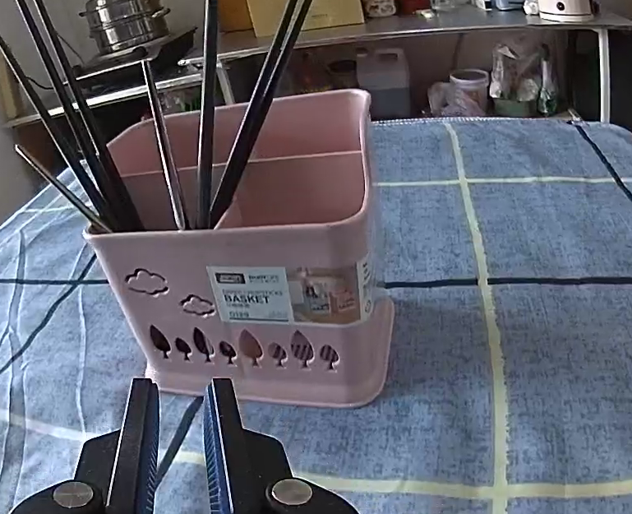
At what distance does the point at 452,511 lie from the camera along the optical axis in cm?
20.0

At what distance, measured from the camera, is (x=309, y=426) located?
253 mm

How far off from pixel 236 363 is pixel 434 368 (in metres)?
0.110

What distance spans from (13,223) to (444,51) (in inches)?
54.52

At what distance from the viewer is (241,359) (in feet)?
0.871

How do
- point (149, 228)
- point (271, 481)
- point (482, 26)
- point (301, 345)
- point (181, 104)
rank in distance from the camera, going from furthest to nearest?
1. point (181, 104)
2. point (482, 26)
3. point (149, 228)
4. point (301, 345)
5. point (271, 481)

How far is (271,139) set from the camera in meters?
0.287

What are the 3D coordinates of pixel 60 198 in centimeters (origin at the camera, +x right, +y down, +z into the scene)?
(-32.6, -7.8, 59.0)

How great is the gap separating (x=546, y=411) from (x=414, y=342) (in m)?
0.092

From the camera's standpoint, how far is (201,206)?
0.244 m

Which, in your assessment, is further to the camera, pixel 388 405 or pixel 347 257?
pixel 388 405

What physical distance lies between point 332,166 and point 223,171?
0.185 feet

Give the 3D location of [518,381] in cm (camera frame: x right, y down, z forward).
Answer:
(11.3, 6.4, 25.4)

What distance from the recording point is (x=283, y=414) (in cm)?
26.2

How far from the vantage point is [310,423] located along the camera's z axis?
0.255 meters

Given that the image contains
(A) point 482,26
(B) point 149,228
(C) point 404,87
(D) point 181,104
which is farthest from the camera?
(C) point 404,87

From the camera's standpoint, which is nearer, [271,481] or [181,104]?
[271,481]

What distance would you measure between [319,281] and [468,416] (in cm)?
10.6

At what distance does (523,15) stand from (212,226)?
121.8 cm

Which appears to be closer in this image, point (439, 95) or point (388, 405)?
point (388, 405)

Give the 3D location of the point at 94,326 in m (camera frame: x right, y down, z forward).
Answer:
(-0.162, 0.052, 0.347)

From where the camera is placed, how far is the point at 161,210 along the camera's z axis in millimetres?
272

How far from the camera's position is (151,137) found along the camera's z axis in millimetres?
297
